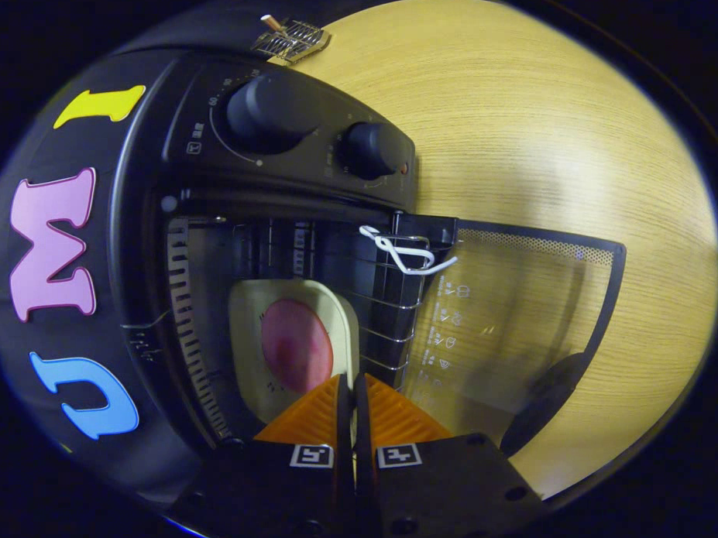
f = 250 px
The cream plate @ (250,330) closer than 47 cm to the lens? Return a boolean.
True

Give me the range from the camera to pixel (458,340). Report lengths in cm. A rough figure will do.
Around 20 cm

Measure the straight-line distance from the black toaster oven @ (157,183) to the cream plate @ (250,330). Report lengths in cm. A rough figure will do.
Around 18 cm

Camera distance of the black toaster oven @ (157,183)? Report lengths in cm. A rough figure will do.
Around 5 cm

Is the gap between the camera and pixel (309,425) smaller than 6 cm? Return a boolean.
False

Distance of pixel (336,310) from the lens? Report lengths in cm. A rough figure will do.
Around 15 cm

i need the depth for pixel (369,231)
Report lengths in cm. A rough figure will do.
Around 15 cm

